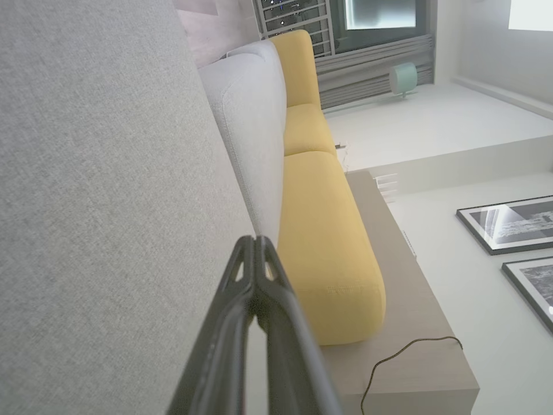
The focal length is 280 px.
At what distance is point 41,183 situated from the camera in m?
0.14

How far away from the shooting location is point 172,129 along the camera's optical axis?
0.27 meters

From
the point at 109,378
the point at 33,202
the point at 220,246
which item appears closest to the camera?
the point at 33,202

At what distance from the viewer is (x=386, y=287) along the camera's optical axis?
1155 millimetres

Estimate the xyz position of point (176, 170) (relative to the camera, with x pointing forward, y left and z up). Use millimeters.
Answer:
(267, 98, 37)

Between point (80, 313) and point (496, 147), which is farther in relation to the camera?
point (496, 147)

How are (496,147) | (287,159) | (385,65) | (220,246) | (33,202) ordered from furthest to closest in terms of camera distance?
(385,65) → (496,147) → (287,159) → (220,246) → (33,202)

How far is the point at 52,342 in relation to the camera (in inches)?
5.32

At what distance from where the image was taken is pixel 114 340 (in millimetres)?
171

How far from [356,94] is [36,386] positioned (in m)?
3.56

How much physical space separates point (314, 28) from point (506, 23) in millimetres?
1695

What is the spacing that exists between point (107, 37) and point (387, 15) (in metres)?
3.65

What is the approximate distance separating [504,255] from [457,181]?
662 millimetres

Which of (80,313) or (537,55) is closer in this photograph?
(80,313)

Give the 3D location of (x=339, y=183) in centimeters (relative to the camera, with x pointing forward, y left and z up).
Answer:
(133.3, -28.7, 11.2)

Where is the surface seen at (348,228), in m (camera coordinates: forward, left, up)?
(1.054, -0.258, -0.076)

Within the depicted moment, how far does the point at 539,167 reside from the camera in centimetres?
191.4

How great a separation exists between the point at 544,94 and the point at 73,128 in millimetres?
3102

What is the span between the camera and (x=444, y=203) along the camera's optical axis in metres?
1.88

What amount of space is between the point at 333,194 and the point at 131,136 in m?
1.09

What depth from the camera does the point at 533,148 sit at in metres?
1.85

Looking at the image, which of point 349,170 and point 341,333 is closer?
point 341,333

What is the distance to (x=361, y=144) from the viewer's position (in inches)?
88.74
